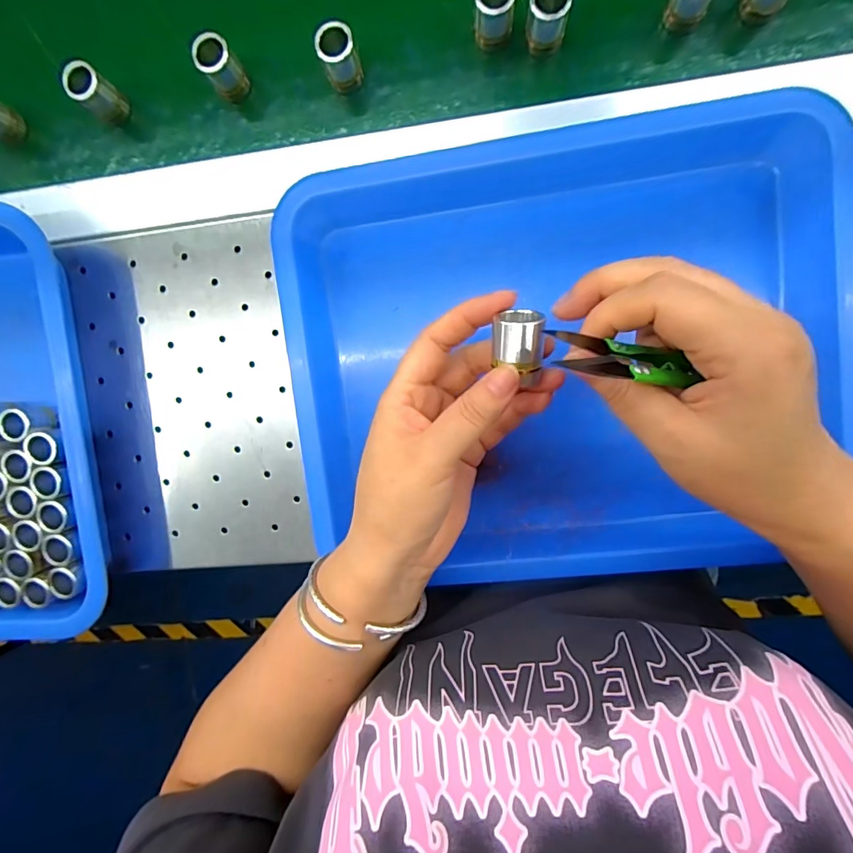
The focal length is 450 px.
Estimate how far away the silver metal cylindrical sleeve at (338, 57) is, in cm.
27.9
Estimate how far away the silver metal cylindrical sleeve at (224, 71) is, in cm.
28.7
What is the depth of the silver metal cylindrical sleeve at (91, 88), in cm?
30.2
